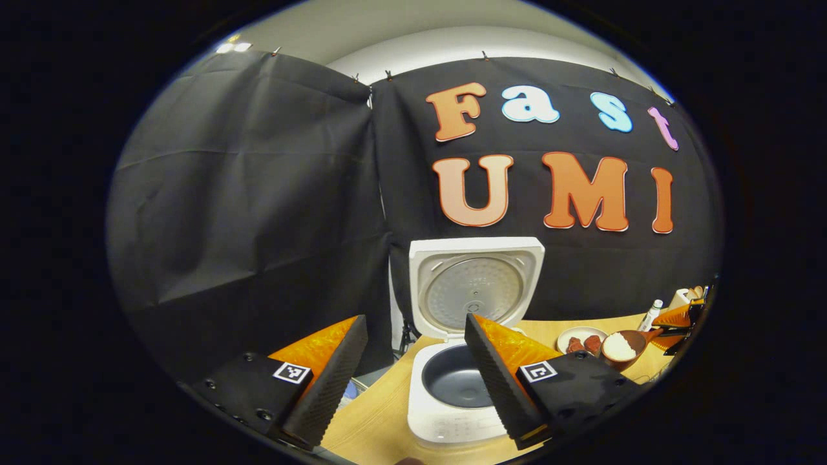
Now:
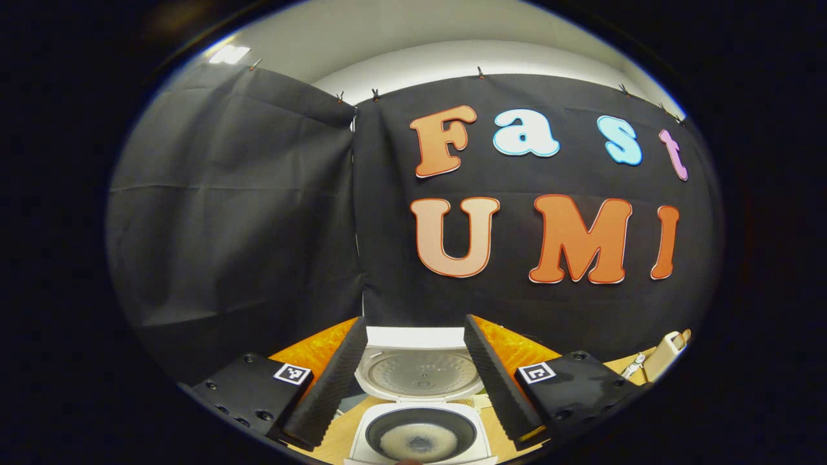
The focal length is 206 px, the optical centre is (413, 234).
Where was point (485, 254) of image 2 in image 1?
[503, 203]
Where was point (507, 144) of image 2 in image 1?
[514, 113]
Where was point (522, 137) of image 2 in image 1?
[527, 107]
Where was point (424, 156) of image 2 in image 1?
[442, 124]
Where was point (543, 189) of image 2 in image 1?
[548, 148]
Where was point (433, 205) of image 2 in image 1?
[453, 163]
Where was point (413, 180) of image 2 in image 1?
[433, 144]
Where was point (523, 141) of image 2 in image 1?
[527, 110]
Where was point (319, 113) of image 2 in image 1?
[340, 91]
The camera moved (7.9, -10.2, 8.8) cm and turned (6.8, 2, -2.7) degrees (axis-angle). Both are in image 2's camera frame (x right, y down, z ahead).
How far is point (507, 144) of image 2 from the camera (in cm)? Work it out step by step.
Same point in image 1: (514, 113)
Lens distortion: too large to triangulate
Depth ≈ 60.0 cm
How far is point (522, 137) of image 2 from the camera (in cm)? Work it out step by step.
Same point in image 1: (527, 107)
Lens distortion: too large to triangulate
Depth ≈ 57.3 cm
